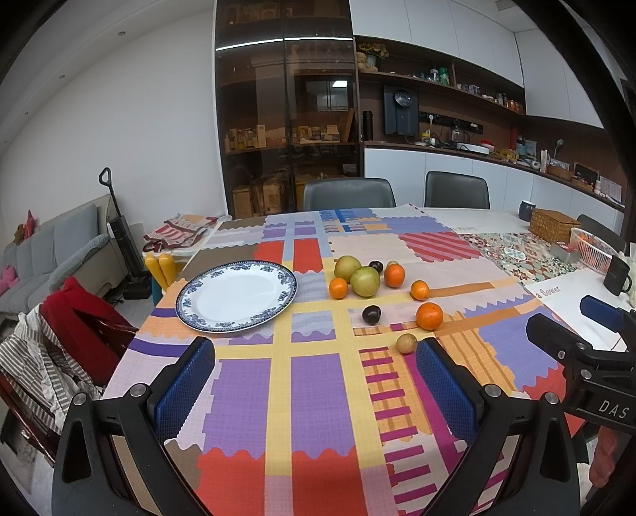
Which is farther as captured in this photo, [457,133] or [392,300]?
[457,133]

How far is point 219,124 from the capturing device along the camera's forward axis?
116.6 cm

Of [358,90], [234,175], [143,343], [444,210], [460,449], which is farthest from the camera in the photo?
[234,175]

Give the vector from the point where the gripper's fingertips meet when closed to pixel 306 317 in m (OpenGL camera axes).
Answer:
(-0.013, -0.036, -0.228)

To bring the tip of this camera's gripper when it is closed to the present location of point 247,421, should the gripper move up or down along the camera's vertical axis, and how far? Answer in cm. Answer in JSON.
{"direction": "down", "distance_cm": 12.2}

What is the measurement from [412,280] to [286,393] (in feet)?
1.006

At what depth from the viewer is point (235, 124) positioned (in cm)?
128.1

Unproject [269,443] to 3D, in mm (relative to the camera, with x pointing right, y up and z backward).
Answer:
(-44, -168, -190)

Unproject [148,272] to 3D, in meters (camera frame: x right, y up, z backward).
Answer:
(-1.446, -0.017, -1.761)

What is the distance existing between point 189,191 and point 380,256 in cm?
164.5

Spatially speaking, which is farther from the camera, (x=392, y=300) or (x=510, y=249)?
(x=510, y=249)

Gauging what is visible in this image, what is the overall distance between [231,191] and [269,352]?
1.349m

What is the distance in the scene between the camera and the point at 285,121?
123.5 centimetres

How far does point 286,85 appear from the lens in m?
1.120

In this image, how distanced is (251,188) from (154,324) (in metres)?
1.293

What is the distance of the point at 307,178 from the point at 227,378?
139.7 cm

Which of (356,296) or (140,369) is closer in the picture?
(140,369)

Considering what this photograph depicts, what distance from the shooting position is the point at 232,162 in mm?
1349

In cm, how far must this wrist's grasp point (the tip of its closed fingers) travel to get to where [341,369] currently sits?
16.6

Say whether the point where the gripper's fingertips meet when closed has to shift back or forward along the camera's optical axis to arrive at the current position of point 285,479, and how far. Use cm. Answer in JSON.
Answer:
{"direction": "forward", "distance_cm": 2.6}

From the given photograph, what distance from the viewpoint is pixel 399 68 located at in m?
1.271

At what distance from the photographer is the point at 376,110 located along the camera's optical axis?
1.448 meters

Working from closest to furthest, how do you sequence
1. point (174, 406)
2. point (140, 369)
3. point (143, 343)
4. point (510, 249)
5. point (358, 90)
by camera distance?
point (174, 406)
point (140, 369)
point (143, 343)
point (510, 249)
point (358, 90)

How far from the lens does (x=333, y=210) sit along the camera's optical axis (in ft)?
2.795

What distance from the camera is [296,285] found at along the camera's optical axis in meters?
0.411

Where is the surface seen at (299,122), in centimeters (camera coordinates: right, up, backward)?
(-10.6, 97.1, -140.0)

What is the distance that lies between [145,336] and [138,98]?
6.569 feet
